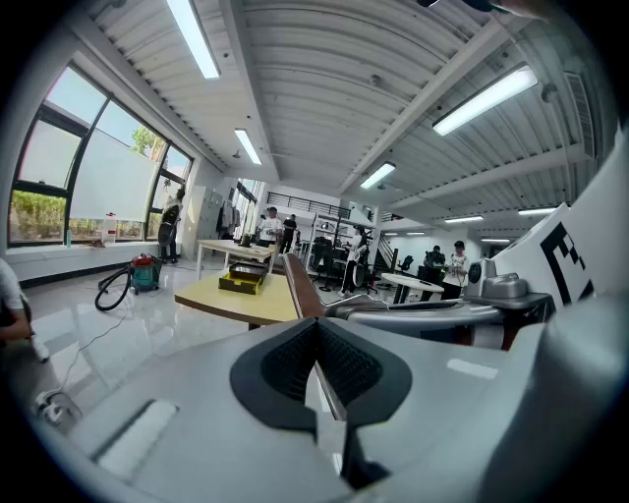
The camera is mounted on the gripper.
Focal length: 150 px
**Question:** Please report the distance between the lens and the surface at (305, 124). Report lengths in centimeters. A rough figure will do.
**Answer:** 578 cm

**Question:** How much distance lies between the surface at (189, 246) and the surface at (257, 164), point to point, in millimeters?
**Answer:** 8162 mm

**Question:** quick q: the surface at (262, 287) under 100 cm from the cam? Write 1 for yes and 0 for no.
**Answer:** 0

